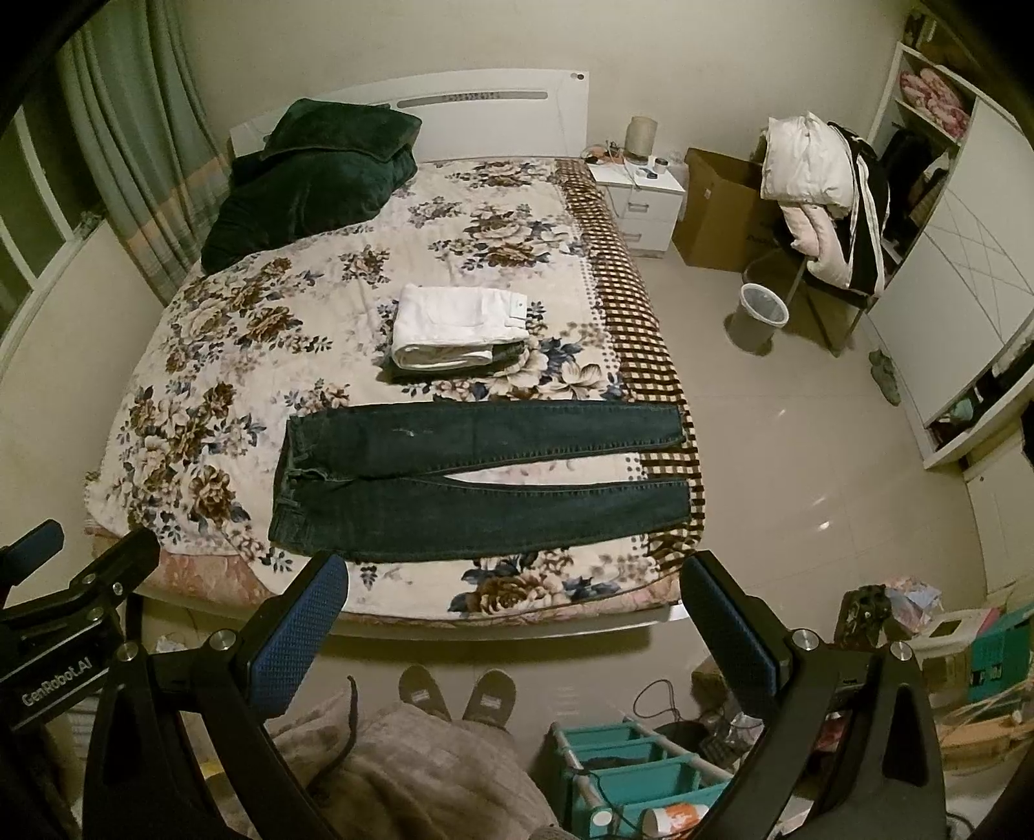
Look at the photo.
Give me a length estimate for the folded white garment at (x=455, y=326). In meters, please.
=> 0.301 m
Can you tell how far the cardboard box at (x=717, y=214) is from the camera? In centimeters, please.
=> 153.1 cm
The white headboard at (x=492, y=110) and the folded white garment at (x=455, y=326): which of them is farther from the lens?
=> The white headboard
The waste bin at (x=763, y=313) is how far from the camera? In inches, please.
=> 57.7 in
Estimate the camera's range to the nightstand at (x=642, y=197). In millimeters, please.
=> 1530 mm
